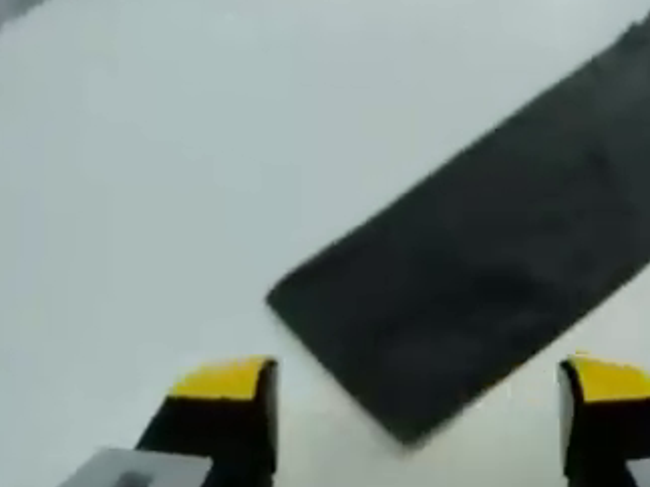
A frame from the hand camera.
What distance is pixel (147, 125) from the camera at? 275mm.
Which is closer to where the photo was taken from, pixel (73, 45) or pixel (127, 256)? Pixel (127, 256).
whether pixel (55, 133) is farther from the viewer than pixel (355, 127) Yep.
